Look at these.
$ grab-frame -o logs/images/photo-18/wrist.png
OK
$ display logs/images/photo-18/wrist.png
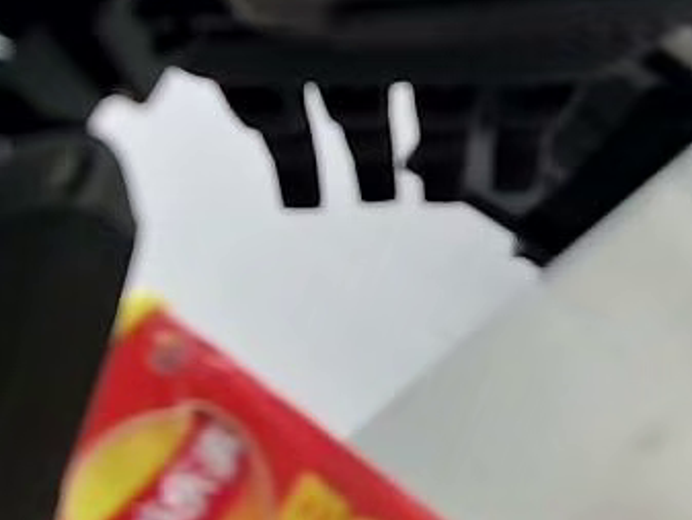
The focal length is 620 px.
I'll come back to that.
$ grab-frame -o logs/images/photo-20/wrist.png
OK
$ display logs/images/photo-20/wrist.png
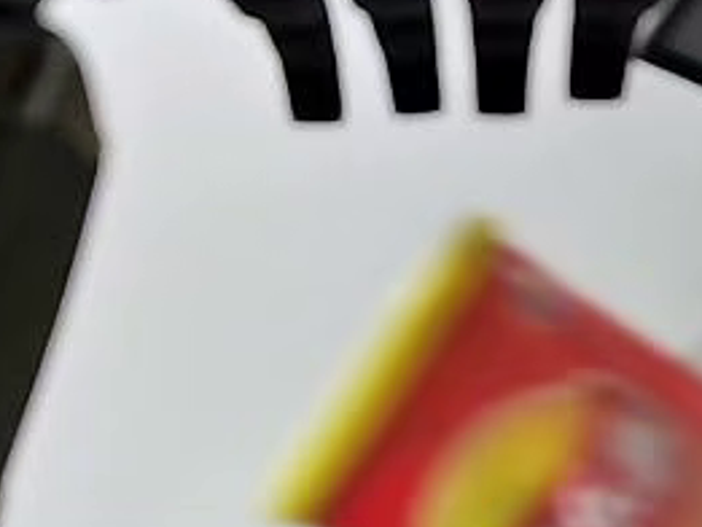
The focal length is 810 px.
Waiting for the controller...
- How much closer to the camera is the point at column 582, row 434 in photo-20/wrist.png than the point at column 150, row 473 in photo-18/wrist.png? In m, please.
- 0.027 m
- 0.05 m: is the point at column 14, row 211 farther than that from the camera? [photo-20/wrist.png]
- yes
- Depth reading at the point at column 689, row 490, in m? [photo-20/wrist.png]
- ~0.131 m
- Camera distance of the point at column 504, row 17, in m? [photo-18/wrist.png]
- ~0.059 m
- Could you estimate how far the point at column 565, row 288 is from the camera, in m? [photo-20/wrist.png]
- ~0.147 m
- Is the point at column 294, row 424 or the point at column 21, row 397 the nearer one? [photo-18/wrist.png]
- the point at column 21, row 397
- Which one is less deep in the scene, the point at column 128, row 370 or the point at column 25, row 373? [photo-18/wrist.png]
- the point at column 25, row 373
